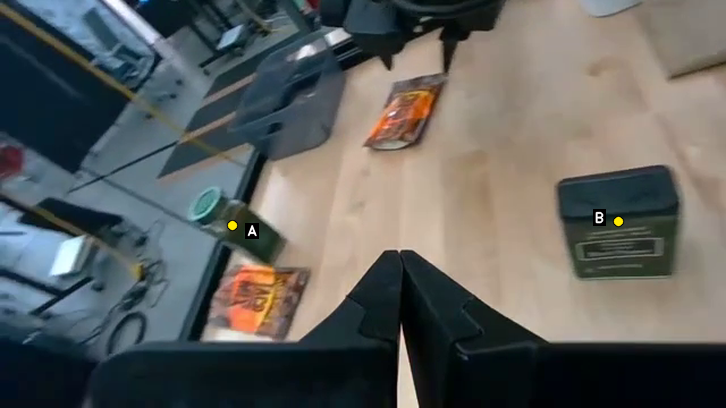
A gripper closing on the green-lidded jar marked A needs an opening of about 4.8 centimetres.
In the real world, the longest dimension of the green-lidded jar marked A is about 11.1 centimetres.
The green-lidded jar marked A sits 40.1 centimetres from the camera.
